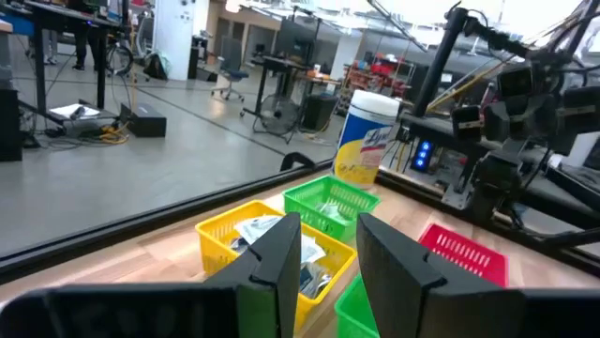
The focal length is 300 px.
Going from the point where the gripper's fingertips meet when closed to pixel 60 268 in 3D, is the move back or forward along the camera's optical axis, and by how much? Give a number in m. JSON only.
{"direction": "forward", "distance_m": 0.222}

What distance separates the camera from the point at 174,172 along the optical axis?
2398 millimetres

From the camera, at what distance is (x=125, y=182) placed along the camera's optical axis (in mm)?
2122

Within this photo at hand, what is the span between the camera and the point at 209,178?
2.41 meters

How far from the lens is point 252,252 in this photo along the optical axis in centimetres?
7.3

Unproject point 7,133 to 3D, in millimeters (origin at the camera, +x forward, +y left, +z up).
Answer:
(1954, 1916, 249)

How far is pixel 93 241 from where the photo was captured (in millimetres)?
363

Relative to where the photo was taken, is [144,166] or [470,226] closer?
[470,226]

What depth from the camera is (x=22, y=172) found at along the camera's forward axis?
6.473ft

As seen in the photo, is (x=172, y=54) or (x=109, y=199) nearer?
(x=109, y=199)

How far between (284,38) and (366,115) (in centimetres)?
357.0

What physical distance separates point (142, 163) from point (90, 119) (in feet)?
2.79

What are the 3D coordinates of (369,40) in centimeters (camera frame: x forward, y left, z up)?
(438.1, -97.3, 190.0)

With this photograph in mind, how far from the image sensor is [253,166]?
9.131 ft

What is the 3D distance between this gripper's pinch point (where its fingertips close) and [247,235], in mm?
267

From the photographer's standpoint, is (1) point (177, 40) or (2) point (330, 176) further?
(1) point (177, 40)

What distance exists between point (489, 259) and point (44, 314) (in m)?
0.52

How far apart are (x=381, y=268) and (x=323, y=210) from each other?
47.5cm

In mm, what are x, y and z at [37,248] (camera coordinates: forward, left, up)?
(333, 294, -85)

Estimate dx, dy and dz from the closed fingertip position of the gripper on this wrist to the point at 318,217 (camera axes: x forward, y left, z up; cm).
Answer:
(33.9, -1.3, -4.8)

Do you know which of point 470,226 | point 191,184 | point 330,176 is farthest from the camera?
point 191,184

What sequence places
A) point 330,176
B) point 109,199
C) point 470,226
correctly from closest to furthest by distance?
point 330,176, point 470,226, point 109,199

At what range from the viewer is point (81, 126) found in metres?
2.70

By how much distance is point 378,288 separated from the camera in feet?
0.28

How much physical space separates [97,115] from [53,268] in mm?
3034

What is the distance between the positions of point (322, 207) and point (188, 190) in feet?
6.06

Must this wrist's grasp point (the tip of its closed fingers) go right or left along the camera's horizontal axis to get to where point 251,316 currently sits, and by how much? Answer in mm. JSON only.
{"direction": "left", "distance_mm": 17}
